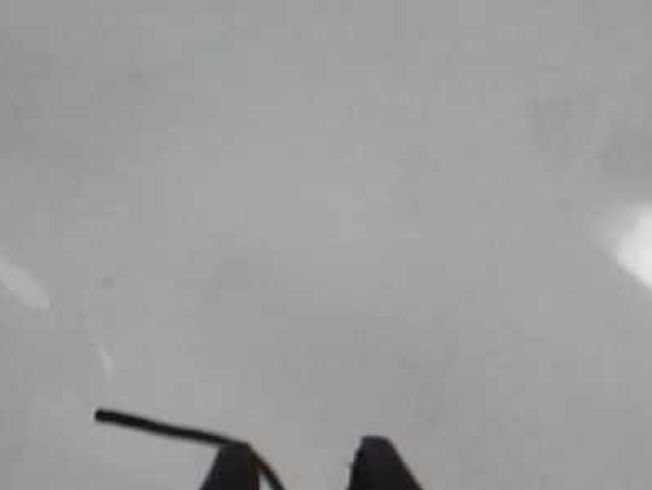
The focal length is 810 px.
What is the distance between the spot at [416, 14] and the spot at [454, 68], measured point to point, in centimetres?
Answer: 2.2 centimetres.
Depth to the spot at [416, 14], please.
[a] 24.4 centimetres
[b] 43.3 centimetres
Answer: [a] 24.4 centimetres
From this vantage point, how far off is the spot at [621, 75]?
[a] 22.6 centimetres
[b] 57.5 centimetres
[c] 36.1 centimetres
[d] 14.2 centimetres
Answer: [a] 22.6 centimetres
Give me the depth of the spot at [339, 284].
[a] 11.6 centimetres
[b] 21.9 centimetres
[c] 77.3 centimetres
[d] 41.1 centimetres
Answer: [b] 21.9 centimetres
Let me know the depth of the spot at [311, 129].
[a] 39.3 centimetres
[b] 23.6 centimetres
[c] 8.5 centimetres
[d] 14.2 centimetres
Answer: [b] 23.6 centimetres
please estimate depth for the spot at [121, 188]
[a] 23.9 centimetres
[b] 15.5 centimetres
Answer: [a] 23.9 centimetres
How far does the camera sit from the spot at [454, 68]?
[a] 51.7 centimetres
[b] 23.6 centimetres
Answer: [b] 23.6 centimetres
